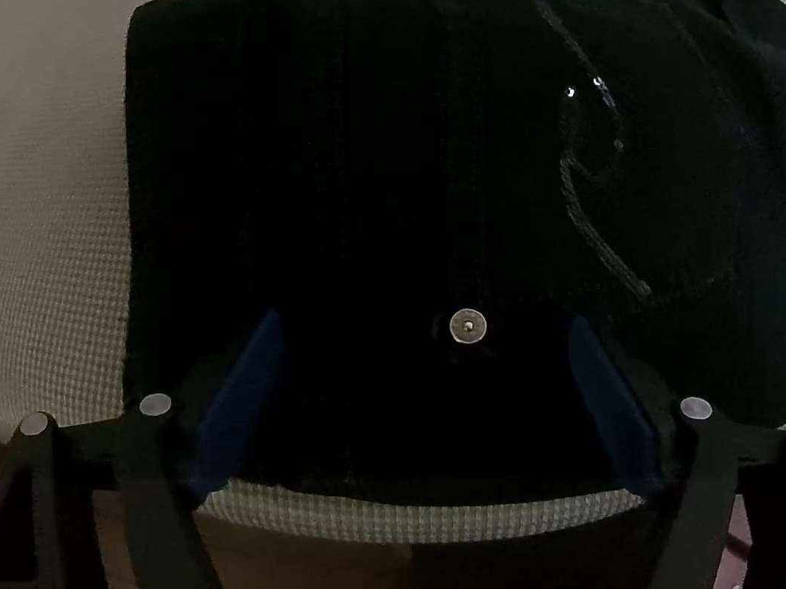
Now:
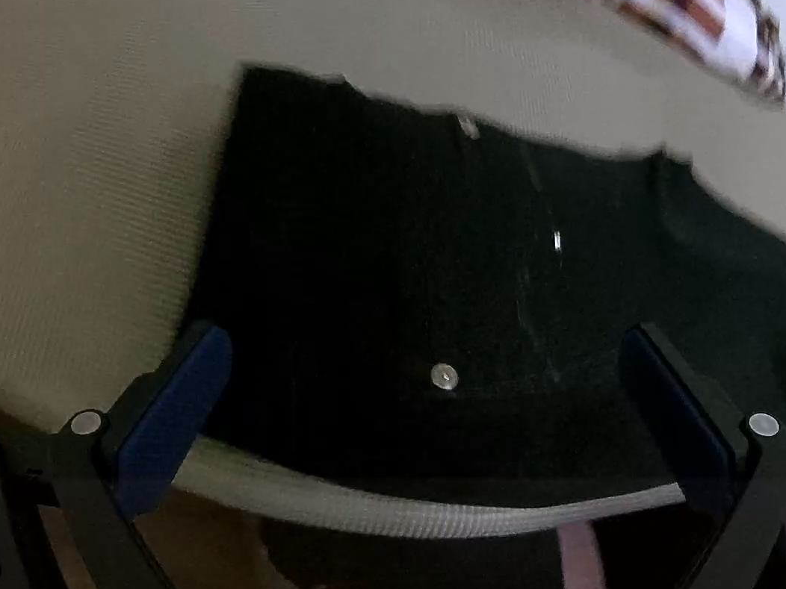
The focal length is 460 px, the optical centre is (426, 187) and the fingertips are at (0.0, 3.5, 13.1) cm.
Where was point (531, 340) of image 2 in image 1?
[595, 248]
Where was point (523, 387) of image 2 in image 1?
[598, 317]
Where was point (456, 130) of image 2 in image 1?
out of view
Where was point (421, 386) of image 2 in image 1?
[444, 345]
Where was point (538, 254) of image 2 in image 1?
[582, 122]
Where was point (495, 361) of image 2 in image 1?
[543, 288]
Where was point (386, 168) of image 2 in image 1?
[330, 55]
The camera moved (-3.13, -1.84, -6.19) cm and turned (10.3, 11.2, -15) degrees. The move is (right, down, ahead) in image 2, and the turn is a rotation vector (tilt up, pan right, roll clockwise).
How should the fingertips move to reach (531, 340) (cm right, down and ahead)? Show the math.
In image 1: (595, 248)
Lens distortion: small
With the camera's turn undone = (595, 248) rotated by (-10.3, -11.2, 15) degrees = (473, 360)
Disparity in x = 473 - 531 = -58 px
Pixels from centre = 473 - 426 = 47 px
Depth = (focal length · move right - pixels from centre · move ahead) / disparity = (460 · (-3.13) - 47 · (-6.19)) / (-58) = (-1439.8 - (-290.93)) / (-58) = -1148.87 / (-58) = 19.8 cm
Right of the camera ≈ 4.8 cm
Down from the camera ≈ 7.0 cm
Offset = (right, down, depth) - fingertips = (4.8, 7.0, 19.8) - (0.0, 3.5, 13.1) = (4.8, 3.5, 6.7) cm
Is that point where the fingertips would close? no
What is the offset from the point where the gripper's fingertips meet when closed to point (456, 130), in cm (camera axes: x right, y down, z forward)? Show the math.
In image 1: out of view, so can't triangulate
Estimated depth ≈ 22.8 cm
Right of the camera = (x - centre x) · depth / focal length = (456 - 426) · 22.8 / 460 = 1.5 cm
Down from the camera = (y - centre y) · depth / focal length = (130 - 187) · 22.8 / 460 = -2.8 cm
Offset = (right, down, depth) - fingertips = (1.5, -2.8, 22.8) - (0.0, 3.5, 13.1) = (1.5, -6.3, 9.7) cm
Is that point where the fingertips would close? no
